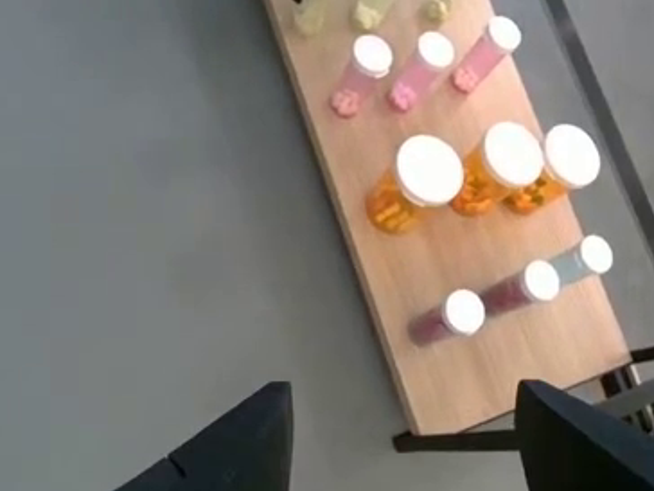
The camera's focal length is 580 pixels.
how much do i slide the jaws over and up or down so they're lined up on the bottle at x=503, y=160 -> Right 82 mm and up 19 mm
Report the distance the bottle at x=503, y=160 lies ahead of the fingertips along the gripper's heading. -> 289 mm
